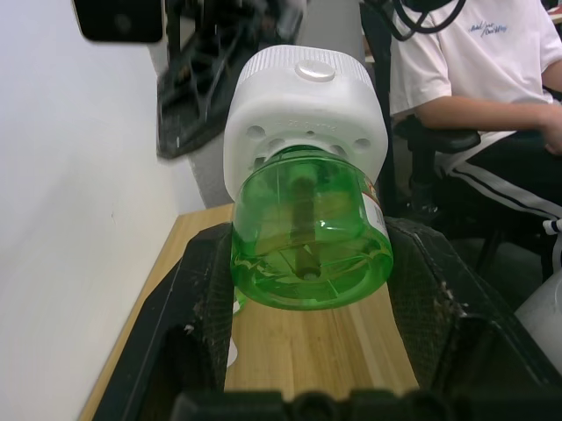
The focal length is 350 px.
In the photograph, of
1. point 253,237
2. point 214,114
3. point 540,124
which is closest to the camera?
point 253,237

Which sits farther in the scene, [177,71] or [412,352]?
[177,71]

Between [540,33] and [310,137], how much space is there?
1.11 metres

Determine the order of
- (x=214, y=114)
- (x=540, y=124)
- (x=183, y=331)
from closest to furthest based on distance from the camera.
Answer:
(x=183, y=331)
(x=214, y=114)
(x=540, y=124)

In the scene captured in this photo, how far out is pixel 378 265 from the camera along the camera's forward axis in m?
0.09

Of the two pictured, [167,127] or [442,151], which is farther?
[442,151]

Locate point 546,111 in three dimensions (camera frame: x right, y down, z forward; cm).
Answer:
(62.6, -23.2, 80.9)

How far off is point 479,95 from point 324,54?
3.065ft

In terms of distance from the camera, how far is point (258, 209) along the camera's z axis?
3.46 inches

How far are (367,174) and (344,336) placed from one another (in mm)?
240

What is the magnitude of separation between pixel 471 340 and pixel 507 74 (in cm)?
104.2

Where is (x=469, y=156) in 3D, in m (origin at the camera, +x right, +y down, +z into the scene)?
(0.480, -0.136, 0.879)

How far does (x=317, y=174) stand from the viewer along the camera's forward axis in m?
0.09

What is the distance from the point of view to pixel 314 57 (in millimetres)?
106

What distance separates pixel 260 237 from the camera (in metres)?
0.08

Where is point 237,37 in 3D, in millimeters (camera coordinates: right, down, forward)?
(-16, -65, 130)

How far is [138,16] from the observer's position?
13.7 centimetres

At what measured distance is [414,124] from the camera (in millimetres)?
872

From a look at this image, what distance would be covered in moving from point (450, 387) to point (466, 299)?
0.02m

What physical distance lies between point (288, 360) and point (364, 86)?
26.0 centimetres

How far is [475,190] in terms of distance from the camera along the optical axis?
0.89 metres

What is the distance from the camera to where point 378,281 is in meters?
0.09

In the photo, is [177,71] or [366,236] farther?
[177,71]
